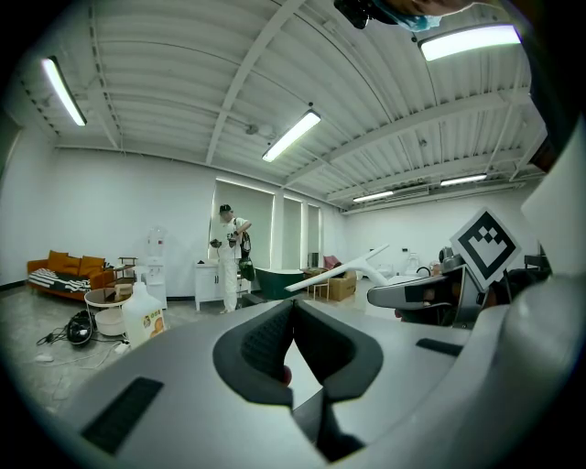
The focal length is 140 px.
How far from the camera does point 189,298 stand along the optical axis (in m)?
2.354

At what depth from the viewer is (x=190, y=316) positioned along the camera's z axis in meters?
1.785

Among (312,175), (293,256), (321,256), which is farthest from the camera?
(321,256)

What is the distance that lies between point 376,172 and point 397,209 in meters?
2.283

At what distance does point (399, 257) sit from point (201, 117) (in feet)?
21.554

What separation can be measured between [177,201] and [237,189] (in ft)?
4.800

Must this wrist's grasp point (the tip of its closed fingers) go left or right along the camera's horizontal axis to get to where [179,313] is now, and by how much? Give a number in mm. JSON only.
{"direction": "left", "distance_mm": 1929}

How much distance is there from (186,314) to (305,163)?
12.725 ft

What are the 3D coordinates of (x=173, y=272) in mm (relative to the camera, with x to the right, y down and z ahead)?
(-2385, 795, 2221)

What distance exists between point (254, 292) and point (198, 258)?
4.942ft

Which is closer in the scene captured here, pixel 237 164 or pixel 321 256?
pixel 237 164

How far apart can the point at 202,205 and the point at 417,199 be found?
20.788 feet

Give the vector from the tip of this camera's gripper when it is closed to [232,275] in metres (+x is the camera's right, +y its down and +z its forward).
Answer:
(-0.940, 0.601, 1.881)

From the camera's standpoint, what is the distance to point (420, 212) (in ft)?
12.619

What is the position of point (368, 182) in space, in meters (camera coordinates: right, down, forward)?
(2.297, -1.521, 3.753)

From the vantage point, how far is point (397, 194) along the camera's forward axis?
4099 mm

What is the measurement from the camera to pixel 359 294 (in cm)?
334.8

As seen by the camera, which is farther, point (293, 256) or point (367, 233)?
point (367, 233)

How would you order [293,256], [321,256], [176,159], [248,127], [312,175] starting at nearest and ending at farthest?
[248,127]
[176,159]
[312,175]
[293,256]
[321,256]

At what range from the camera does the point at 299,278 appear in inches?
137.20

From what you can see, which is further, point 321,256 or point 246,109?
point 321,256

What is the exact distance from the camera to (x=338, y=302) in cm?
286.1

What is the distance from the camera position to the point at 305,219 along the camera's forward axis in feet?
15.134

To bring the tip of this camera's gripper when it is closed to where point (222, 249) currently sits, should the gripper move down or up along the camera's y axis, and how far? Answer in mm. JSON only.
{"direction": "down", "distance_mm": 201}

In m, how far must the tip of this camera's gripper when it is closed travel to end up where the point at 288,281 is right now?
3.299

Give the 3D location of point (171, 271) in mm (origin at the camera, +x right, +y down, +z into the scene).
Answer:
(-2416, 775, 2202)

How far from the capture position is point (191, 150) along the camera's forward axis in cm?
230.6
